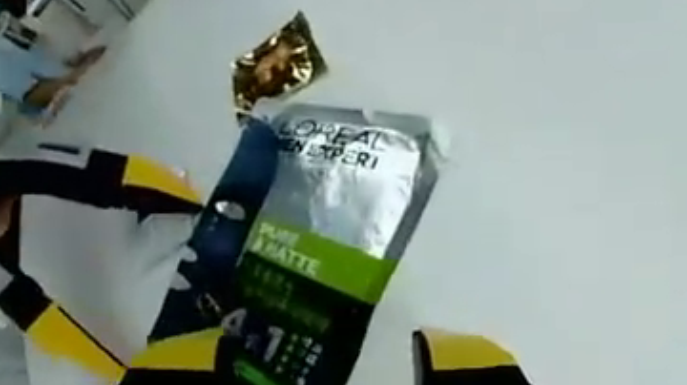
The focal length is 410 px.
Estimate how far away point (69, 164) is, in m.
0.19
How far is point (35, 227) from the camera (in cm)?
35.4
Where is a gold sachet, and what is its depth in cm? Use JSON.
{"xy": [271, 56], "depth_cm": 25.4}
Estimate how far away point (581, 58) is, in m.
0.15
